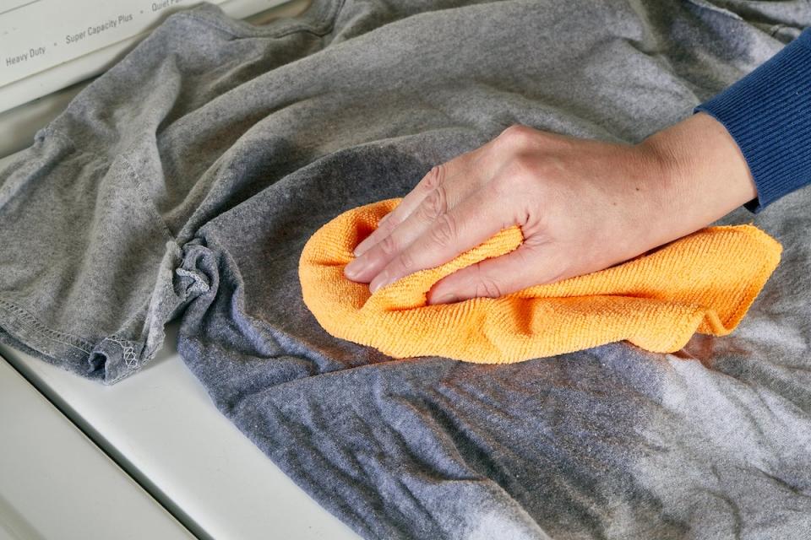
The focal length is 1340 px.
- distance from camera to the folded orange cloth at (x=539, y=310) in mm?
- approximately 732 millimetres
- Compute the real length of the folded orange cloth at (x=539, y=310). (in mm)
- approximately 250 millimetres
